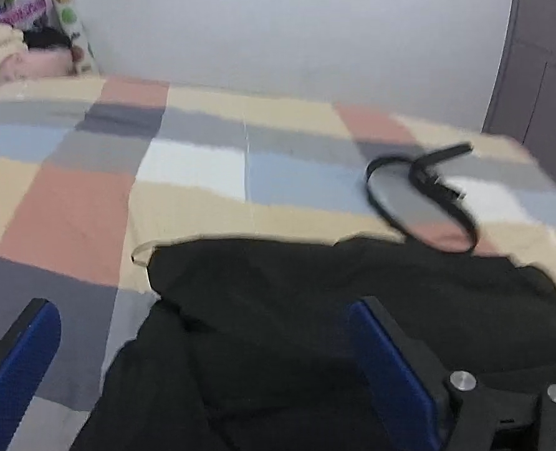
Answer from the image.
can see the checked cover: 1
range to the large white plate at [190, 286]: No large white plate in this image
